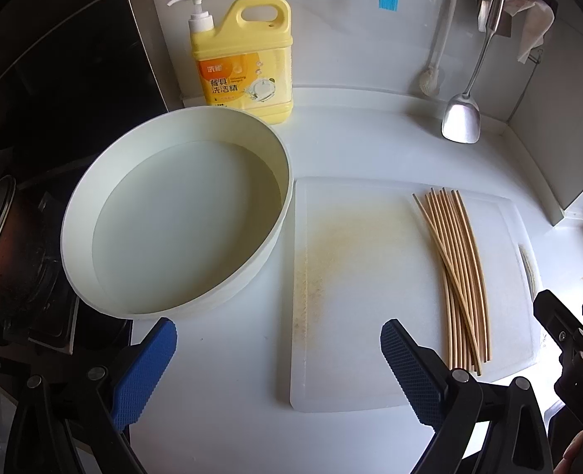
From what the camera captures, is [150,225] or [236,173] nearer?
[150,225]

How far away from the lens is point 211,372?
0.732 feet

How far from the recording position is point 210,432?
0.624 ft

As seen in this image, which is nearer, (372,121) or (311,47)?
(311,47)

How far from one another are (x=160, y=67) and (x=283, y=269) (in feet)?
1.192

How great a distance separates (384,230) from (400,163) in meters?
0.142

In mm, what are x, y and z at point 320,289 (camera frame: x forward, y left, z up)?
(257, -29, -53)

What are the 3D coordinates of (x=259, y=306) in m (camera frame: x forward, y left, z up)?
(0.257, 0.033, -0.072)

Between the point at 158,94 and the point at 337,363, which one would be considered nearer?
the point at 337,363

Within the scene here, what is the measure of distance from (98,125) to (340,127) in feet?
1.426

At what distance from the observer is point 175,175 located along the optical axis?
12.50 inches

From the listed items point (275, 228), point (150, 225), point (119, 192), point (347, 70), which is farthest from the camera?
point (347, 70)

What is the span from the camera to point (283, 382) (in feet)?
0.715

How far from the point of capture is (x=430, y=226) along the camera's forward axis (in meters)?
0.282

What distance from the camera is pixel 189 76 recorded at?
36.8 centimetres

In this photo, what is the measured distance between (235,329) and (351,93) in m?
0.433

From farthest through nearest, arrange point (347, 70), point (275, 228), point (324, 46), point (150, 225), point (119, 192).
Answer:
point (347, 70), point (324, 46), point (119, 192), point (150, 225), point (275, 228)

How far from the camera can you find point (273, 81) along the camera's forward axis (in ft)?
1.058

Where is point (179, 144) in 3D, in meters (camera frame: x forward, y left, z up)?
(0.346, 0.169, 0.143)

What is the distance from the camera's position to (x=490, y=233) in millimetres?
291

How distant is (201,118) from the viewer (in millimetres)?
318

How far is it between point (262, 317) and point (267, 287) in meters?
0.033

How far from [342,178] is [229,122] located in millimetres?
170
